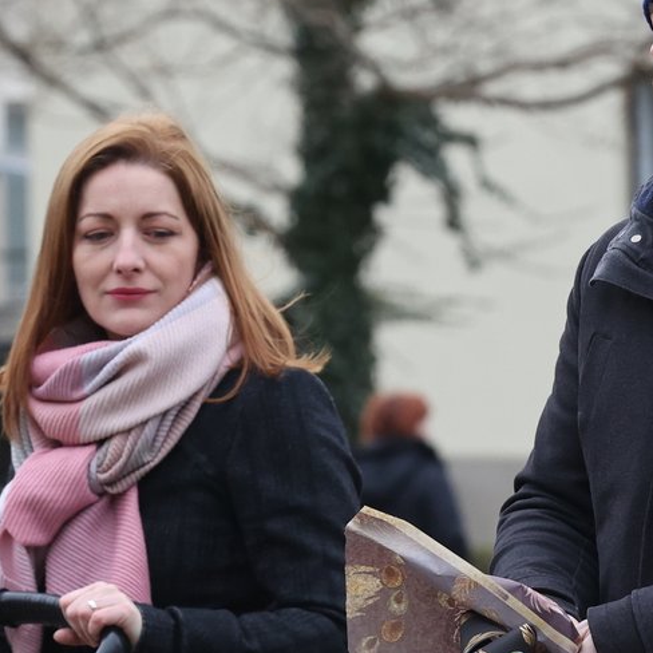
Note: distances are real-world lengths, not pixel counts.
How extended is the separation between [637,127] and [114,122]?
26408 millimetres

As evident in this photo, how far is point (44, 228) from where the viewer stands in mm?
8134

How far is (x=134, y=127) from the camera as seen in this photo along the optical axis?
26.3ft

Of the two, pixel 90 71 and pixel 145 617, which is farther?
pixel 90 71

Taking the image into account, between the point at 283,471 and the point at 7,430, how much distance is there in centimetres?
72

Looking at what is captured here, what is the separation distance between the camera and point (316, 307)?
28523 mm

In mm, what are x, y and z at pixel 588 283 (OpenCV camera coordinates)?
(368, -61, 6513)

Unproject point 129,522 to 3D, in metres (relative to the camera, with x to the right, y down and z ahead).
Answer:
(-0.32, 0.32, 7.63)

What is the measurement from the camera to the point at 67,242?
8066mm

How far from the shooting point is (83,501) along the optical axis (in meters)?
7.72

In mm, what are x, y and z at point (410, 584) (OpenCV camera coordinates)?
(108, 334, 5994)

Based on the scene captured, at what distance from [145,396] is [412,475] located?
1569cm

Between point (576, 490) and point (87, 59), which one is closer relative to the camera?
point (576, 490)

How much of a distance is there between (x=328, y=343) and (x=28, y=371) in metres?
21.9

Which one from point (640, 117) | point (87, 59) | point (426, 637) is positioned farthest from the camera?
point (640, 117)

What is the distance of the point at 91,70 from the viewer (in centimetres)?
2923

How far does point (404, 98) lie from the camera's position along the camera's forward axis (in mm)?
28184

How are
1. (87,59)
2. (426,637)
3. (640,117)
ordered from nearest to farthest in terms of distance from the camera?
1. (426,637)
2. (87,59)
3. (640,117)

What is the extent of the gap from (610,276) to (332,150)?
23.0 meters

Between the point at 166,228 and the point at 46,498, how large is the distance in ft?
1.76

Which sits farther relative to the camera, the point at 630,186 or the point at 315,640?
the point at 630,186

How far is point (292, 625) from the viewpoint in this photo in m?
7.49

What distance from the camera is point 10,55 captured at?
93.1 feet
